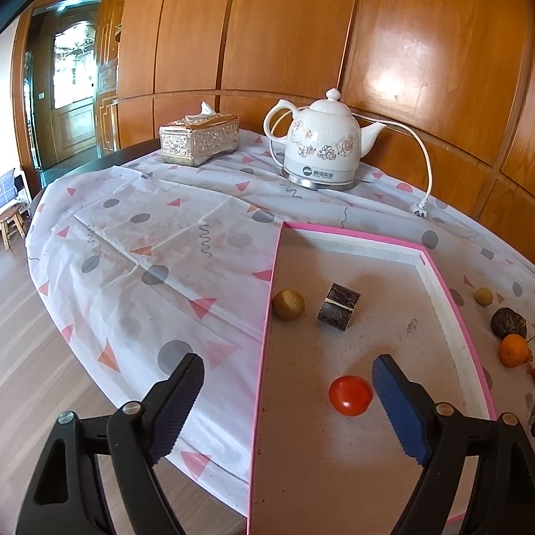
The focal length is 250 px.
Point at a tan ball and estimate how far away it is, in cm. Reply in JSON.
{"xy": [288, 301], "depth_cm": 20.3}
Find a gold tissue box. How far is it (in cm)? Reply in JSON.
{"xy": [191, 140], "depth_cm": 43.3}
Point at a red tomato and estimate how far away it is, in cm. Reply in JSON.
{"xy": [350, 392], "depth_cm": 15.4}
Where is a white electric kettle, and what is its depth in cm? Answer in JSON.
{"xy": [324, 142], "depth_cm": 38.1}
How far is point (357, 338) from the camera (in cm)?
21.2
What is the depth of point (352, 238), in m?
0.29
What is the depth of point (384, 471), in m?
0.13
